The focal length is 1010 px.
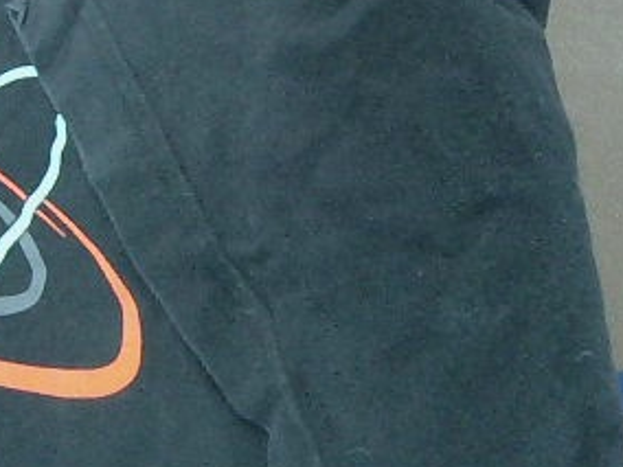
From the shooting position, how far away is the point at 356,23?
25.7cm

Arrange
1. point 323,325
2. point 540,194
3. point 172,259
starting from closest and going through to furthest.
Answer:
point 540,194, point 323,325, point 172,259

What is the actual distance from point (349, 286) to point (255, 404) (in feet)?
0.13

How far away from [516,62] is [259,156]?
0.238 ft

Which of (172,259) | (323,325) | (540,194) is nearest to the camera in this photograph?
(540,194)

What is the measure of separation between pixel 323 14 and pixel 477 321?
0.09 metres

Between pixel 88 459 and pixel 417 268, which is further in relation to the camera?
pixel 88 459

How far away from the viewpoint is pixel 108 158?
28.6cm

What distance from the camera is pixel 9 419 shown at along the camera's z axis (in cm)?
29.8

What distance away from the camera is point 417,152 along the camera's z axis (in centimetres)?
24.5

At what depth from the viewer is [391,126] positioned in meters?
0.25

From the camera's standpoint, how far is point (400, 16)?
24.9cm

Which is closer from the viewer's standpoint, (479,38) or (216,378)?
(479,38)

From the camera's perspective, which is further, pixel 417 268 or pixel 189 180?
pixel 189 180

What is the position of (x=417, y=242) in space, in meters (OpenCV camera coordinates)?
(0.025, 0.002, 0.243)

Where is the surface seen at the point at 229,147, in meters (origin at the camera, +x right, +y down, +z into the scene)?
(-0.022, -0.023, 0.273)

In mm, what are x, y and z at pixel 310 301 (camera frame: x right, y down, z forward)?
(0, 17, 255)

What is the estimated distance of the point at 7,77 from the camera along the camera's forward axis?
1.020 ft

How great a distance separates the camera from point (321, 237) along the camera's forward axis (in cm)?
25.6

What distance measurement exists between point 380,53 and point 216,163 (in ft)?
0.18

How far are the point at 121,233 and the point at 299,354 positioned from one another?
64 millimetres

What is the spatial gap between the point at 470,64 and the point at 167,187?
0.296 ft

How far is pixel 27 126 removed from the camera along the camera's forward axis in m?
0.31
